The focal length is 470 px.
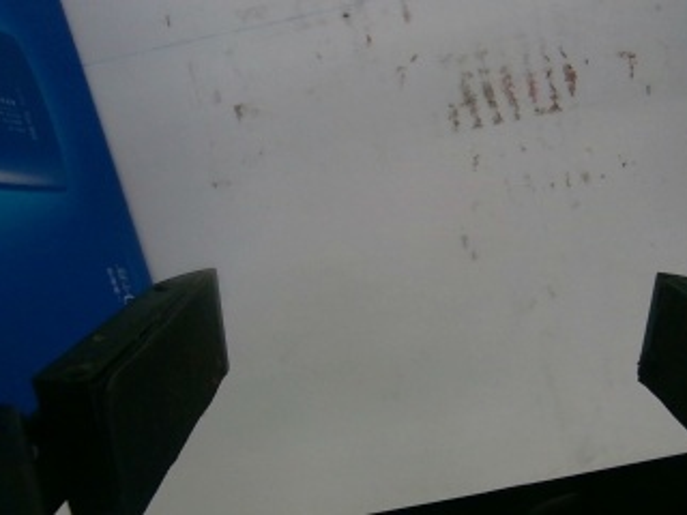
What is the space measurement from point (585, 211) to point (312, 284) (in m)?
0.162

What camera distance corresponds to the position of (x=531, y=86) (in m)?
0.246

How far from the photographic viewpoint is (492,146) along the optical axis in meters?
0.253

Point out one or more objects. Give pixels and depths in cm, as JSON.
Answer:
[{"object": "blue cardboard box", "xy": [3, 194], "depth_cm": 18.9}, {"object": "sheet", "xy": [381, 215], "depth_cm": 26.4}]

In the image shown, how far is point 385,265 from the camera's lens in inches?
10.60

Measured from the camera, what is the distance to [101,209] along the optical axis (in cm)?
24.8

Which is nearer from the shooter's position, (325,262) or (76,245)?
(76,245)

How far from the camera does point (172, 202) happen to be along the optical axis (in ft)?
0.895

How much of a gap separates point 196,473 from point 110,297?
13.5cm

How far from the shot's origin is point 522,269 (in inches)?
10.36

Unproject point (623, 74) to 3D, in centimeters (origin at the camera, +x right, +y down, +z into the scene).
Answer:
(15.3, -10.0, 24.0)

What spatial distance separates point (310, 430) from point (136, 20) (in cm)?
25.2

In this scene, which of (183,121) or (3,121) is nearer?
(3,121)

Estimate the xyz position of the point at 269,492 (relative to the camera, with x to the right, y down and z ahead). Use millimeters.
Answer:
(-47, 150, 300)

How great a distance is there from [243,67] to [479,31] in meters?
0.128

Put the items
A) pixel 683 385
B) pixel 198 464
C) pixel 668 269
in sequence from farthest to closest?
pixel 198 464 > pixel 668 269 > pixel 683 385

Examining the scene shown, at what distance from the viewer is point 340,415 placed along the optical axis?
0.287 metres

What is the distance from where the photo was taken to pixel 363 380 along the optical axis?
11.12 inches
